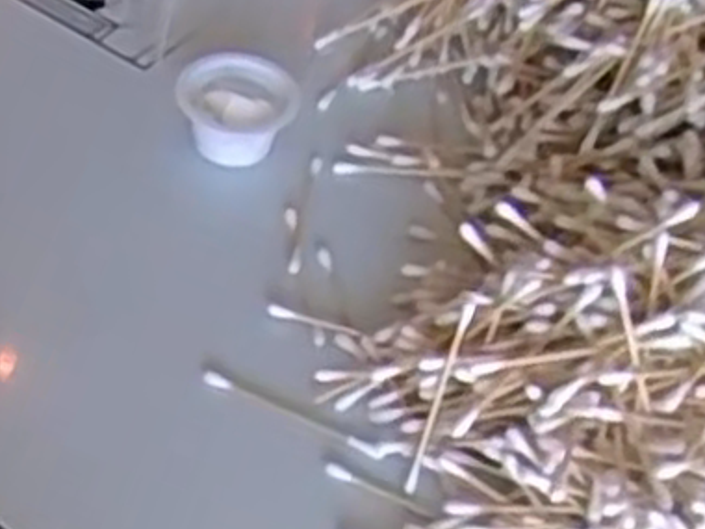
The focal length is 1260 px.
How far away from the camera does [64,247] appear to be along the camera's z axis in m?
0.574

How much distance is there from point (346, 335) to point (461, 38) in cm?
19.1

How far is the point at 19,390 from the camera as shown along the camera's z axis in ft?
1.601

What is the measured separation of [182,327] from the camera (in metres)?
0.504

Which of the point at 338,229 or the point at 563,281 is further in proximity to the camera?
the point at 338,229

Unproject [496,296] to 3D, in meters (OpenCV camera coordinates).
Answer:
(0.052, 0.012, 0.474)

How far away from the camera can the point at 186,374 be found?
0.487 m

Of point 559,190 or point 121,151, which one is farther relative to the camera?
point 121,151

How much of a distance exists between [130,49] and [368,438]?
0.245 metres

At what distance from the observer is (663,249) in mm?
455

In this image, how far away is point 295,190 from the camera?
559 mm

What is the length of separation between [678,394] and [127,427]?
0.645 ft

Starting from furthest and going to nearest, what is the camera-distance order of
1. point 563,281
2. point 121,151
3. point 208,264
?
point 121,151 > point 208,264 > point 563,281

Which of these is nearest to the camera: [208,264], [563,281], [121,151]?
[563,281]

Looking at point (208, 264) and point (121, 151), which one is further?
point (121, 151)

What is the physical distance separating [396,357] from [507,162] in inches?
4.75

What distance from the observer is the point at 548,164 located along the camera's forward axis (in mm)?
556

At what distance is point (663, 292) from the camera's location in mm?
455

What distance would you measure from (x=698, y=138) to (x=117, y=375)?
26.1 centimetres

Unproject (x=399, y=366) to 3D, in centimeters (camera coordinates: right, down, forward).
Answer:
(1.7, 3.9, 48.5)

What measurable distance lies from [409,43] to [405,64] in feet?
0.036

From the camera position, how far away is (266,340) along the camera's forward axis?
50.0 centimetres

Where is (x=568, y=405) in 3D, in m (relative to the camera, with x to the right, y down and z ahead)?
(0.072, 0.048, 0.443)
